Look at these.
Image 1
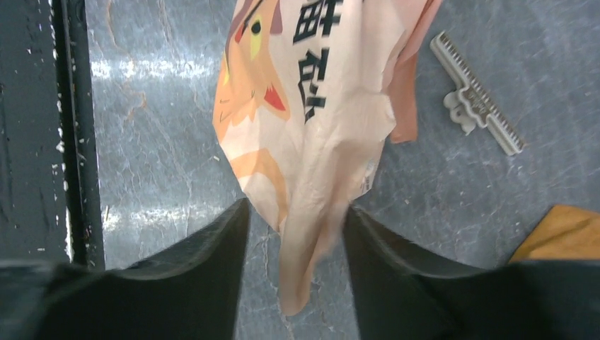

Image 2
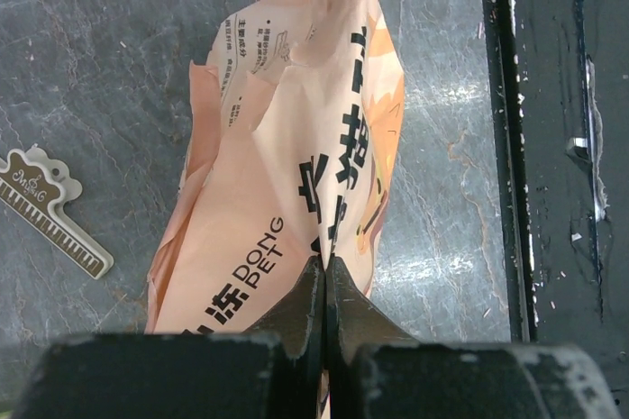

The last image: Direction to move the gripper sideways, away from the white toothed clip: right.
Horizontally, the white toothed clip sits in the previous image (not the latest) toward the right.
